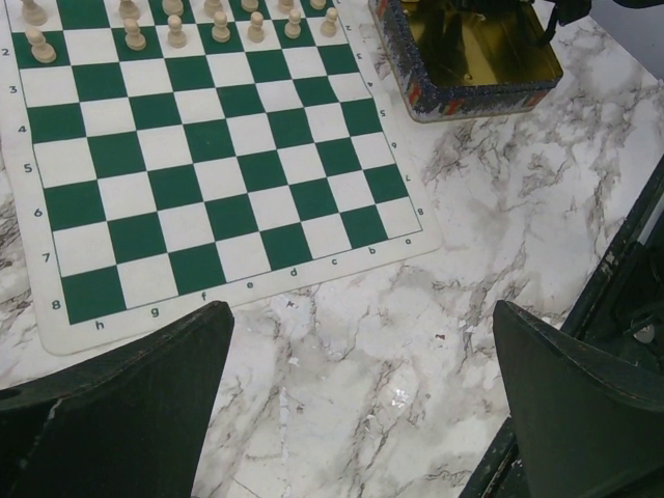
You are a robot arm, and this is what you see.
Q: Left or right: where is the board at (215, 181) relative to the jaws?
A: left
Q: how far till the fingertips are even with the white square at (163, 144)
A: about 0.239 metres
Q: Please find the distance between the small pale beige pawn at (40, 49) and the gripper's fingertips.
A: about 0.402 metres
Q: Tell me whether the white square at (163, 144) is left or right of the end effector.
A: left
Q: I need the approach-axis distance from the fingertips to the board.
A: about 0.218 metres
